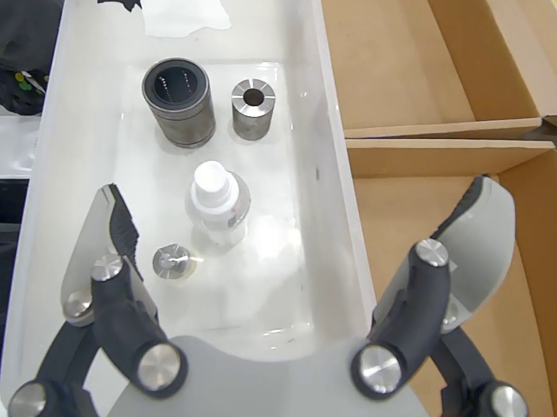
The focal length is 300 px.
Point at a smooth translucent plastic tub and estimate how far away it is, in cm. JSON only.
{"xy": [294, 289], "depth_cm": 25.5}
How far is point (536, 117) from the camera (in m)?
0.263
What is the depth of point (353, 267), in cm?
17.6
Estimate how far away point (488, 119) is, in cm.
31.6
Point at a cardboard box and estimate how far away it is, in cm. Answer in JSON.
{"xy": [444, 27], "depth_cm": 37.0}
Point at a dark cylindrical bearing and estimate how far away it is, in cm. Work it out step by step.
Location: (176, 88)
Opposite edges: (171, 59), (185, 147)
Span in the image = sqrt((185 - 171)^2 + (147 - 59)^2) = 89 px
Real span ≈ 7.8 cm
Distance from the camera = focal length * real span / span in the image = 300 * 7.8 / 89 = 26.3 cm
